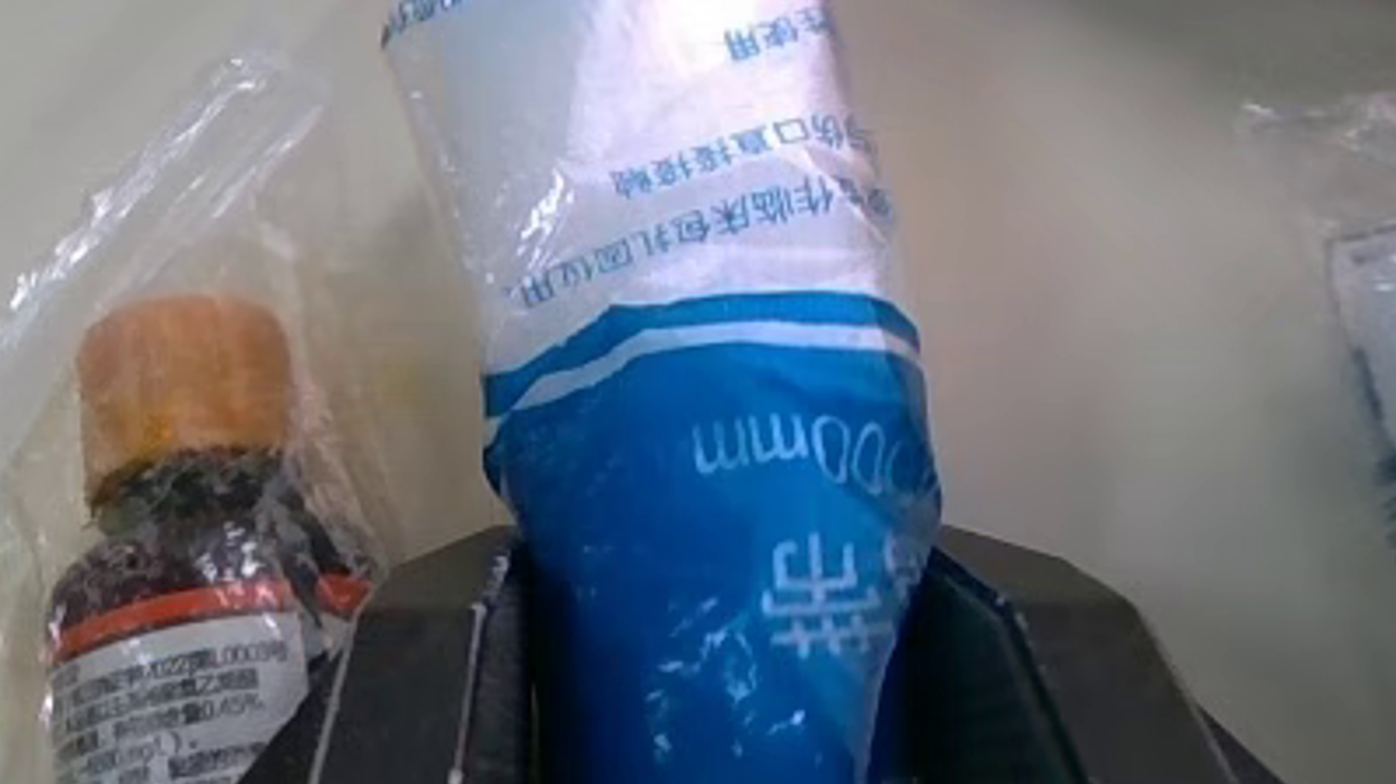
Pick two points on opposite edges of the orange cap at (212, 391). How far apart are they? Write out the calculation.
True size ≈ 1.9 cm
Opposite edges: (81, 404), (287, 385)
Apparent size = √((287 − 81)² + (404 − 385)²) = 207 px
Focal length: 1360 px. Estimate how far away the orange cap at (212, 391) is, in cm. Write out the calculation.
Distance = focal length × true size / apparent size = 1360 × 1.9 / 207 = 12.5 cm
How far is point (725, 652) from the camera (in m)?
0.08
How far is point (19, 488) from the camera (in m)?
0.14
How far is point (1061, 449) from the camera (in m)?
0.10
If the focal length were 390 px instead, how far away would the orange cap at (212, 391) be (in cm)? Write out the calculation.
Distance = focal length × true size / apparent size = 390 × 1.9 / 207 = 3.6 cm
